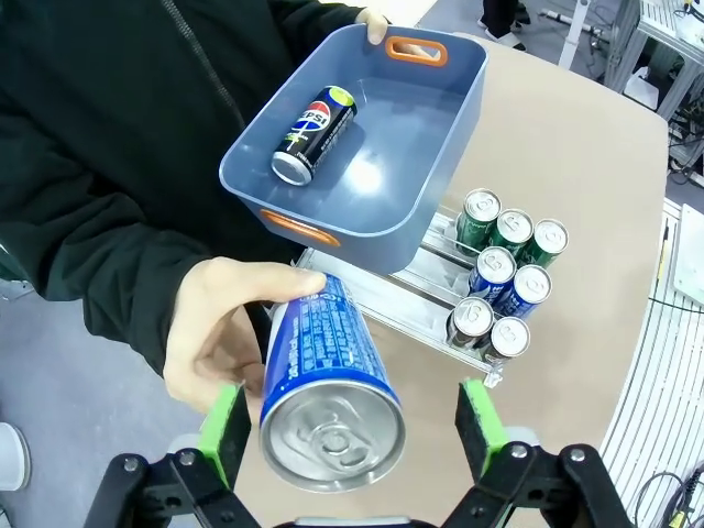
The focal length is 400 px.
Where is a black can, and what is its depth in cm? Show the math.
Position in the image: (314, 134)
Endpoints: (296, 123), (330, 146)
Size in pixels = √((330 − 296)² + (146 − 123)²) = 41 px
Real size ≈ 4.5 cm
Depth = focal length × real size / size in pixels = 400 × 4.5 / 41 = 43.9 cm
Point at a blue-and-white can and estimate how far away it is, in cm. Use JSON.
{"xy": [325, 375], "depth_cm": 14.4}
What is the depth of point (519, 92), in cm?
76.4
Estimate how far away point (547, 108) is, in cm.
74.2
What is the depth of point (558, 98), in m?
0.750
